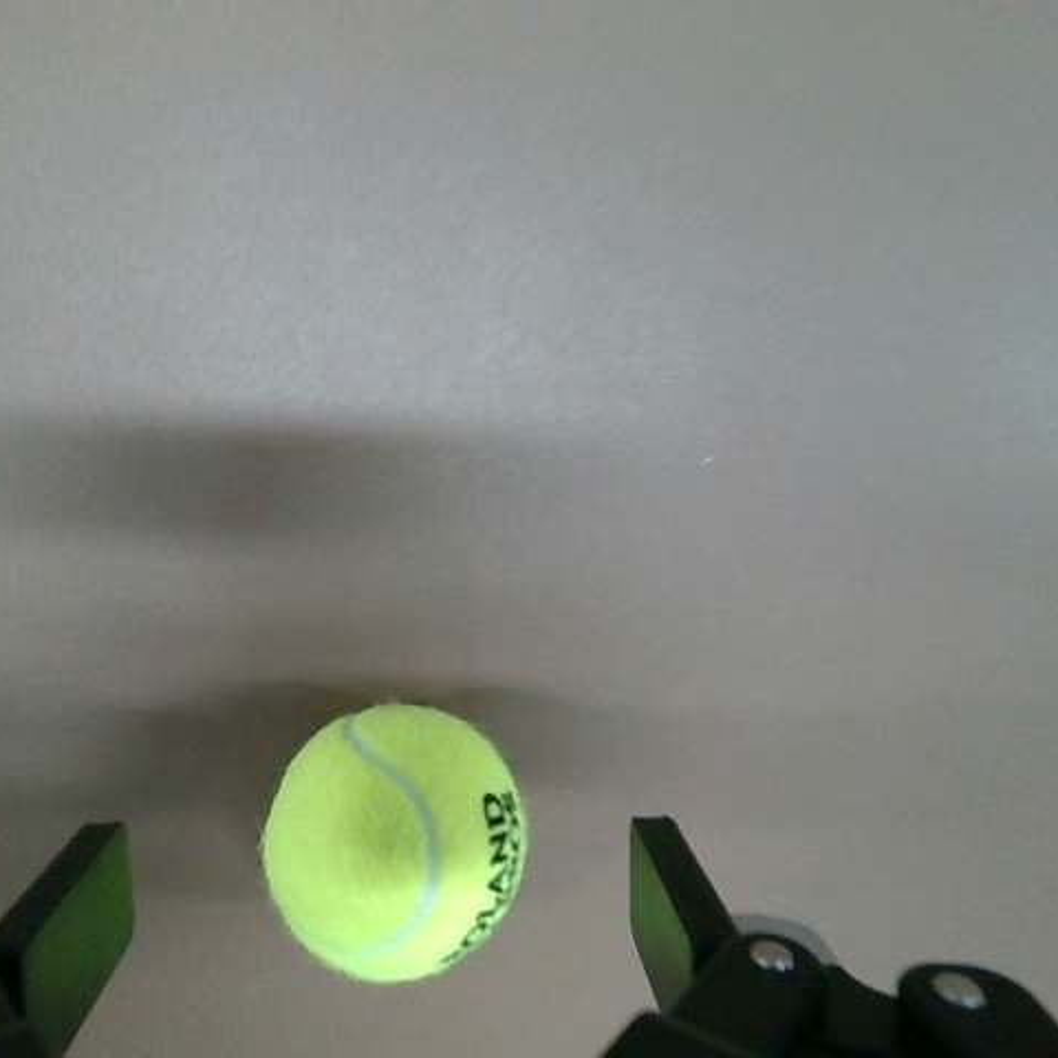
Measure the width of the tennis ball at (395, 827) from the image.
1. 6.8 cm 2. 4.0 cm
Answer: 1
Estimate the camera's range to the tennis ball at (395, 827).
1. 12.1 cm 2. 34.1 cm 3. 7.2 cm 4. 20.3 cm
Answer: 4
